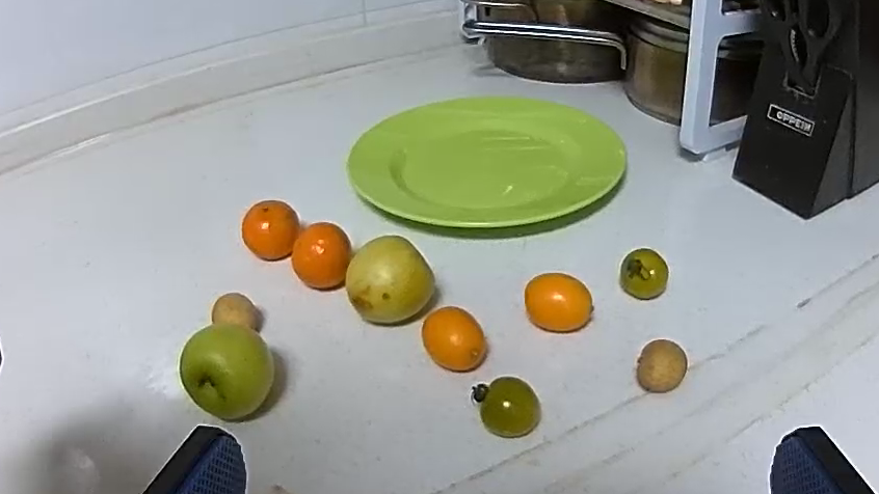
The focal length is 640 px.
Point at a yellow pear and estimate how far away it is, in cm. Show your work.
Position in the image: (389, 278)
Edges: (364, 244), (412, 319)
Size in pixels = √((412 − 364)² + (319 − 244)²) = 89 px
True size ≈ 5.0 cm
Distance = focal length × true size / size in pixels = 640 × 5.0 / 89 = 36.0 cm
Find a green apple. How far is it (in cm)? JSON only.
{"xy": [225, 371], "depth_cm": 28.6}
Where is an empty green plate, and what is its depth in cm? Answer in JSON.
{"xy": [486, 163], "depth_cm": 52.2}
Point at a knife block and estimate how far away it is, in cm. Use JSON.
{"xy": [824, 77], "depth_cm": 41.3}
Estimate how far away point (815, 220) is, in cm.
45.7
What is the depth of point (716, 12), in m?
0.452
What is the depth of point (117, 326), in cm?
36.3
